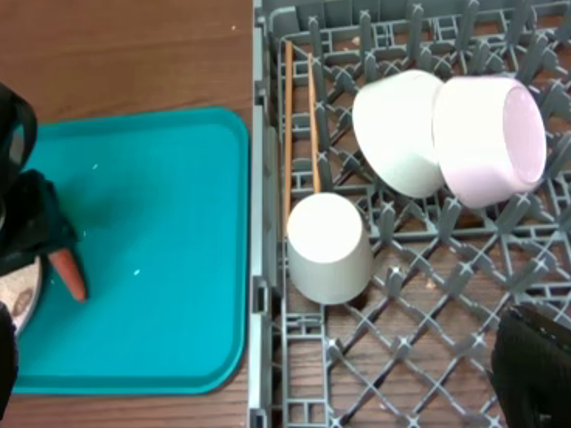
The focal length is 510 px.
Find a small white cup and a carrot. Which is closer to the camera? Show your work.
Small white cup: at (331, 258), depth ~ 36.9 cm
Carrot: at (69, 275), depth ~ 50.7 cm
Comparison: 36.9 < 50.7
Answer: small white cup
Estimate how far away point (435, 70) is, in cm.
53.5
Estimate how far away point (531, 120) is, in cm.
41.7
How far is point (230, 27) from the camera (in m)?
0.667
